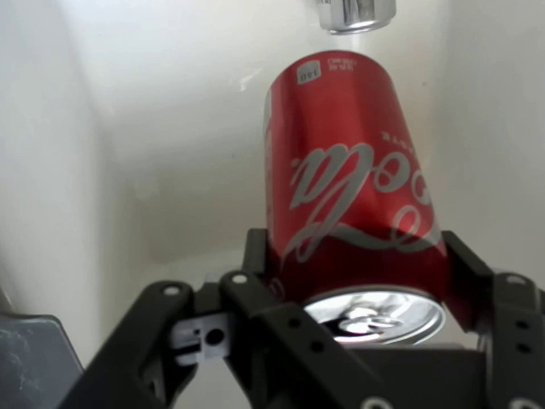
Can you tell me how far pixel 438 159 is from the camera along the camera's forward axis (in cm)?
39.5

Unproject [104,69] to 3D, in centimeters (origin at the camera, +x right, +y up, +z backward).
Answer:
(-13.1, 10.5, -32.3)

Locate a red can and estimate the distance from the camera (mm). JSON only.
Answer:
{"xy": [339, 171], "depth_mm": 143}

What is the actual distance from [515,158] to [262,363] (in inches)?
10.95

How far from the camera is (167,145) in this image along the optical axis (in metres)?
0.366

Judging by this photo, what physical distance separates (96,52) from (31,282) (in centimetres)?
18.9

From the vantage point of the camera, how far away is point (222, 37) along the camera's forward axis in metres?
0.329

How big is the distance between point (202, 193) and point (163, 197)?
3.6 cm

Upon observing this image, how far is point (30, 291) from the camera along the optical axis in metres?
0.207

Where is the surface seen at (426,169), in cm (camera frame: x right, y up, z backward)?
(15.2, 3.4, -41.2)

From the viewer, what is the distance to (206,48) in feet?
1.086

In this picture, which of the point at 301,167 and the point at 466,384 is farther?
the point at 301,167

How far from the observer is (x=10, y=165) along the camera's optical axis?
205mm

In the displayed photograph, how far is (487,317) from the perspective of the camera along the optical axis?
10.4 centimetres

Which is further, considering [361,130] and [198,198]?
[198,198]

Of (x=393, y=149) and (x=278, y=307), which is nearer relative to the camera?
(x=278, y=307)

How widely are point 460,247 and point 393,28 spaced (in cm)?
25.5

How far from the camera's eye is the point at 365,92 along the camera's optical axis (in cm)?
16.6
